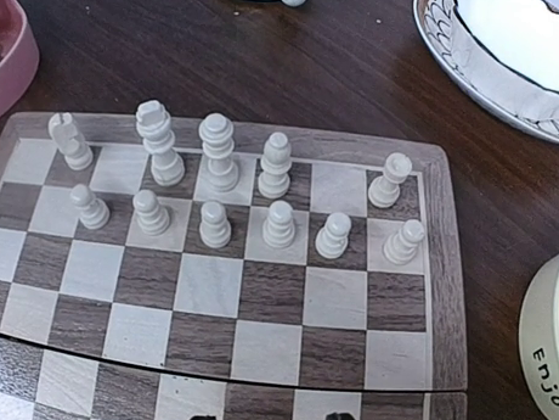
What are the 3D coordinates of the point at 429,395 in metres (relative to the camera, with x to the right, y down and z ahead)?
(0.072, 0.087, 0.173)

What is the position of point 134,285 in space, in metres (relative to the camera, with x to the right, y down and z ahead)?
(-0.071, 0.037, 0.190)

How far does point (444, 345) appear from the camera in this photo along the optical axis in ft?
0.606

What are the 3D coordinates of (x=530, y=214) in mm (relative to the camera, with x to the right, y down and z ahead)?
(175, 3, 251)

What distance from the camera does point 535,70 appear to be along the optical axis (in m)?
0.296

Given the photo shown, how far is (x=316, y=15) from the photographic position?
327 millimetres

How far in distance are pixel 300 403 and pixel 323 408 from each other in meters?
0.011

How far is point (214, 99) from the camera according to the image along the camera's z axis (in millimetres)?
277

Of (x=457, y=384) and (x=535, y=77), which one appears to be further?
(x=535, y=77)

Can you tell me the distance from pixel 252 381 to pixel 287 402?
18 millimetres

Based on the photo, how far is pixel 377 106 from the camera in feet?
0.927

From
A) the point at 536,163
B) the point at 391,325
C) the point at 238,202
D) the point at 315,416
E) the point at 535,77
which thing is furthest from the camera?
the point at 535,77

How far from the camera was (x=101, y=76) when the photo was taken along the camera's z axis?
28.4cm

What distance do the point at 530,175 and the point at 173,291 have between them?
0.256 meters

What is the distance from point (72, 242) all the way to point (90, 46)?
0.626 ft

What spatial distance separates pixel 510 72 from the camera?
23.6cm

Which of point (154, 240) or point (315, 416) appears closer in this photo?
point (315, 416)

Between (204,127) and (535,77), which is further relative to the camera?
(535,77)

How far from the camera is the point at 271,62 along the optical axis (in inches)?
11.67

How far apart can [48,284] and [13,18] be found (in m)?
0.252

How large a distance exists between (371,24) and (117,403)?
13.11 inches

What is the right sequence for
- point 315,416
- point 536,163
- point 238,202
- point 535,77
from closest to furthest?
point 315,416 < point 238,202 < point 536,163 < point 535,77

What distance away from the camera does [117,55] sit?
29.5cm
